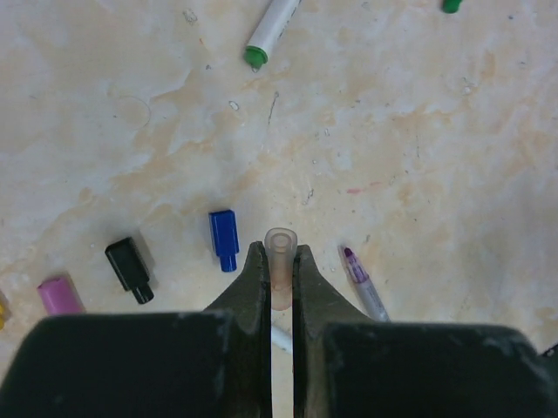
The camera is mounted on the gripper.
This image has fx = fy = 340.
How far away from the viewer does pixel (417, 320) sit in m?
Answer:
0.26
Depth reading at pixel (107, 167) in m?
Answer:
0.17
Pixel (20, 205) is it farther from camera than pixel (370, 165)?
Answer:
nope
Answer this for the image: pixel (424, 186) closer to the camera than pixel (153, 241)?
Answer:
nope
